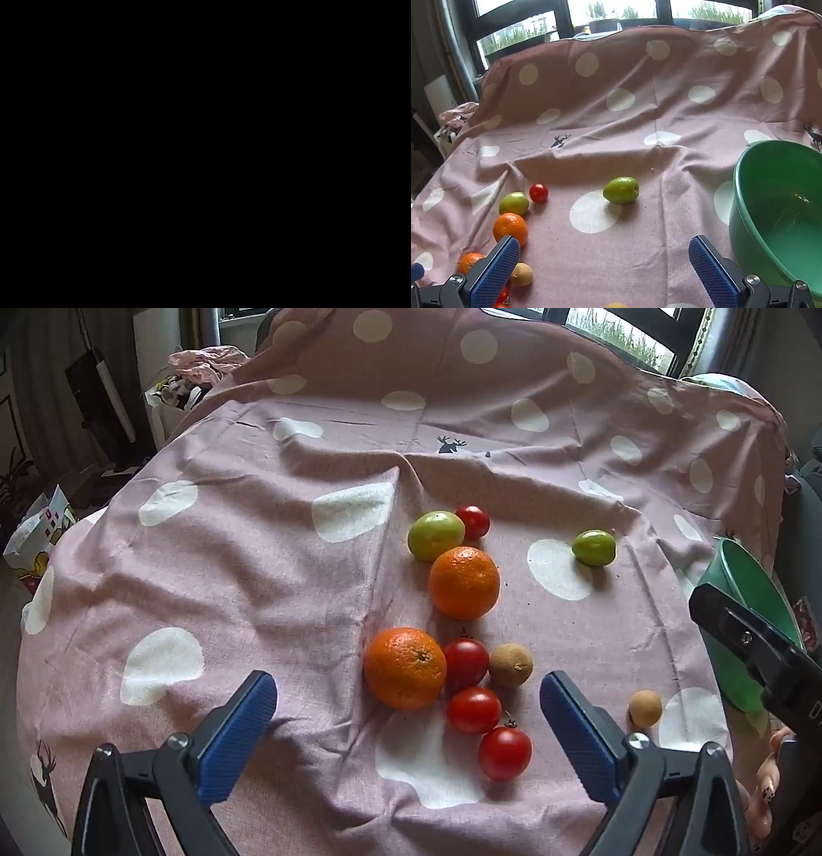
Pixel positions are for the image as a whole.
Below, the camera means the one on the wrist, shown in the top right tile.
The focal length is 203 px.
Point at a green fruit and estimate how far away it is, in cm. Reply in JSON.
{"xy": [621, 190], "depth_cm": 24.7}
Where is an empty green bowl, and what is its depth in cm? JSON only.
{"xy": [748, 183], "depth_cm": 20.0}
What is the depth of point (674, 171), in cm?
24.7
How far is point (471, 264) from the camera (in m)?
0.18
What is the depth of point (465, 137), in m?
0.51
